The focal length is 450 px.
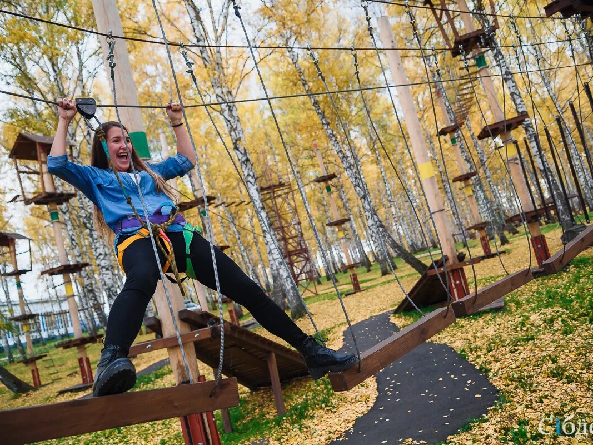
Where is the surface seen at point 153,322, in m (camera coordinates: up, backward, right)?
(-0.98, -4.39, -1.40)

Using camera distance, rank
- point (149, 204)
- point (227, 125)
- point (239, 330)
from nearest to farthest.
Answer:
point (149, 204)
point (239, 330)
point (227, 125)

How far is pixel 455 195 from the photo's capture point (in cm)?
2824

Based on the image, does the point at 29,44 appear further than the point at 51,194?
Yes

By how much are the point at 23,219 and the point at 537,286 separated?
23444mm

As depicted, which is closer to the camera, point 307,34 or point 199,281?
point 199,281

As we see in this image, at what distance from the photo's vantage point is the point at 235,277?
2.18 m

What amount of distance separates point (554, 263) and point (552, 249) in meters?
5.92

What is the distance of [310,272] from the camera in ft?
73.4

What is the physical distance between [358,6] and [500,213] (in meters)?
13.3

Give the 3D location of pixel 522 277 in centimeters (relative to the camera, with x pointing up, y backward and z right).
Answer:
(-48, -389, 200)

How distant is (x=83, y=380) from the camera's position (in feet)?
32.2

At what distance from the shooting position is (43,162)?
359 inches

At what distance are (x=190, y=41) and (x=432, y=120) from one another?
42.2ft

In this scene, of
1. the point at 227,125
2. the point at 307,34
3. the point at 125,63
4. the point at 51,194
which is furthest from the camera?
the point at 307,34

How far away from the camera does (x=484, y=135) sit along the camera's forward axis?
26.6ft

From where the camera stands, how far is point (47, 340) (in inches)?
1234

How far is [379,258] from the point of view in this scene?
22583mm

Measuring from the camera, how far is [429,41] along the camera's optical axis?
54.9 ft

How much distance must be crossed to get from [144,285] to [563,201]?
47.1 ft

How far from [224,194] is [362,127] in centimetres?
776

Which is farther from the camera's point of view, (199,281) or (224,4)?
(224,4)

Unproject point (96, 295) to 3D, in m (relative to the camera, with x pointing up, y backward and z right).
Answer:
(-2.66, -16.48, -7.32)
